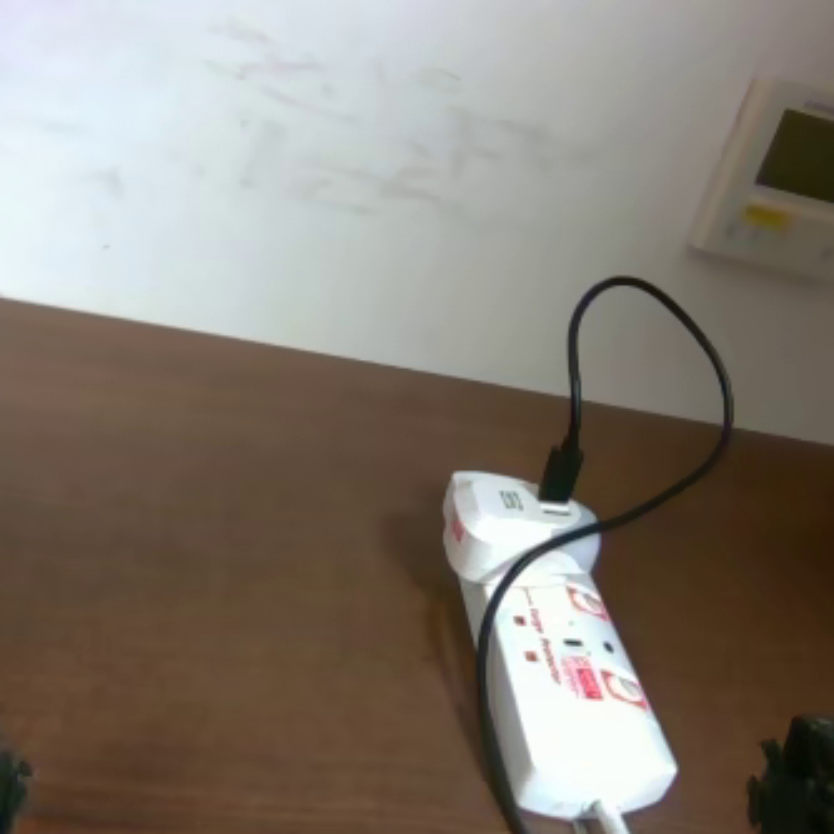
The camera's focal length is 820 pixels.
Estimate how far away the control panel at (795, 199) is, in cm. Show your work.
Actual size ≈ 12.2 cm
Opposite edges: (775, 265), (828, 96)
Size in the image = √((828 - 775)² + (265 - 96)²) = 177 px
Distance = focal length · actual size / size in the image = 820 · 12.2 / 177 = 56.5 cm
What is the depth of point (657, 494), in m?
0.56
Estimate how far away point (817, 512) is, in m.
0.60
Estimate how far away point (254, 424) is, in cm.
51.1
